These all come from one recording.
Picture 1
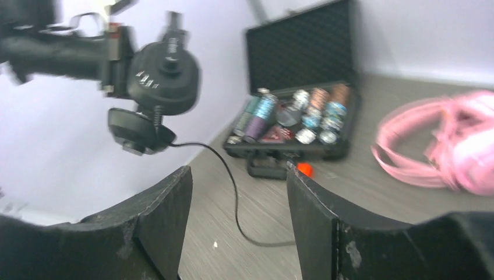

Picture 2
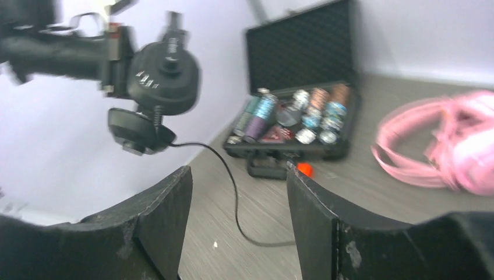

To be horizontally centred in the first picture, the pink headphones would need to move left.
